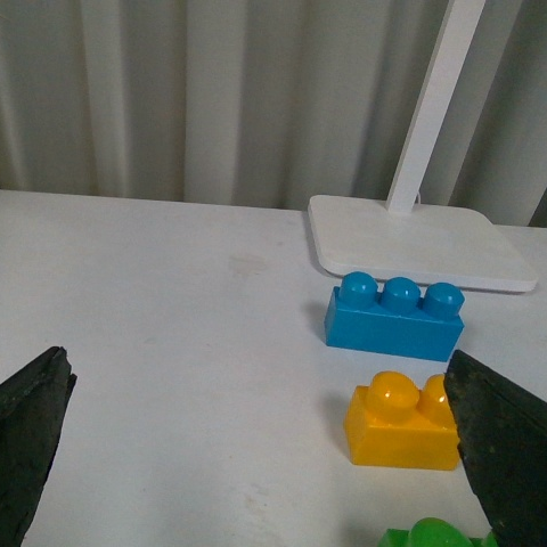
Question for the scene: gripper goes 20 cm ahead in its facing direction — is the yellow block still beyond it?
1) Yes 2) No

2) No

Camera view: the yellow block left or right of the gripper?
1) right 2) left

1) right

